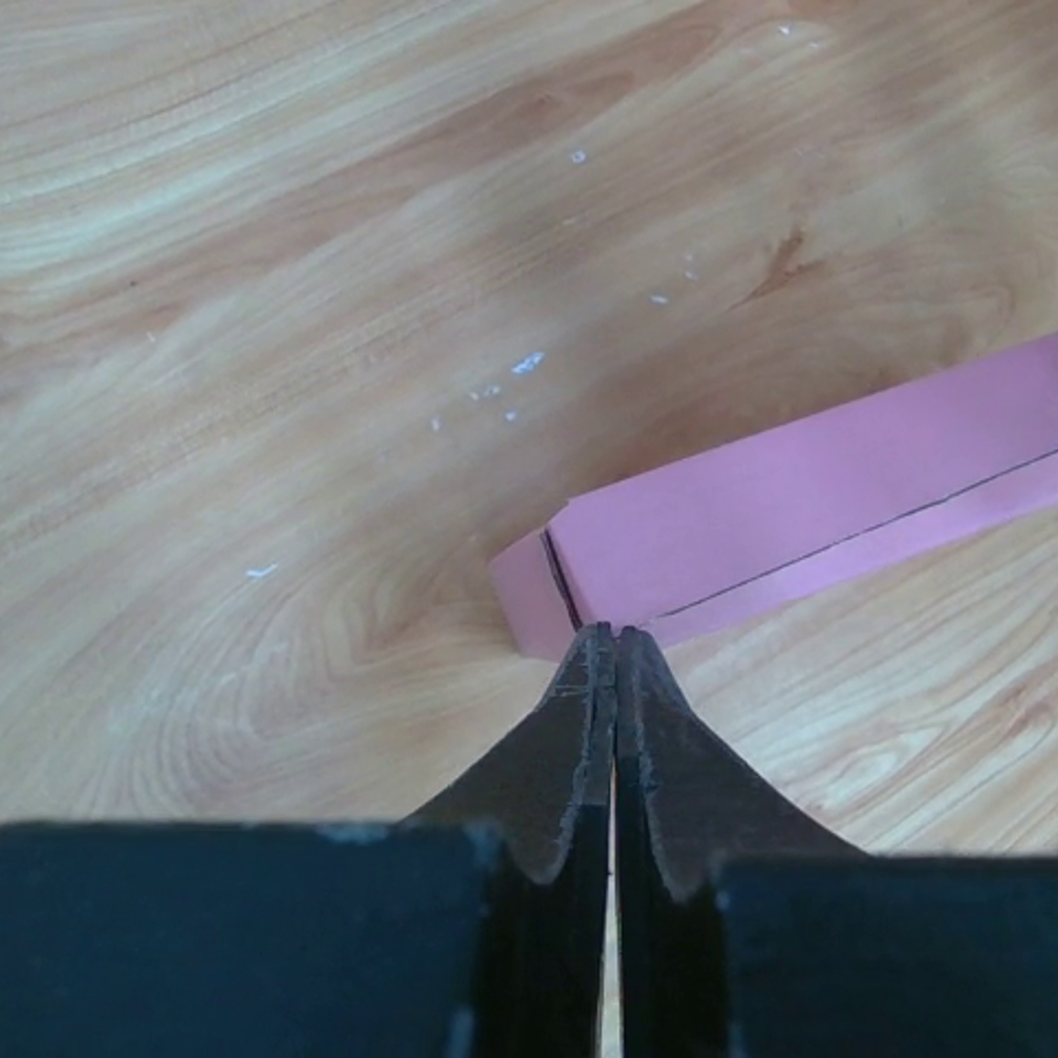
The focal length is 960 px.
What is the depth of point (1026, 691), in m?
0.269
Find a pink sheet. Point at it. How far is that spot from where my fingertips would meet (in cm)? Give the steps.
Where the fingertips would meet: pixel (614, 650), depth ≈ 14.9 cm
Pink sheet: pixel (693, 545), depth ≈ 15.2 cm
Ahead = object depth − fingertip depth = 15.2 − 14.9 = 0.3 cm
Right of the fingertips ≈ 1.2 cm
Down from the fingertips ≈ -1.6 cm
Straight-line distance = √(ahead² + right² + down²) = √(0.3² + 1.2² + (-1.6)²) = 2.0 cm
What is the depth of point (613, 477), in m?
0.239
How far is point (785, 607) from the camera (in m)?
0.250
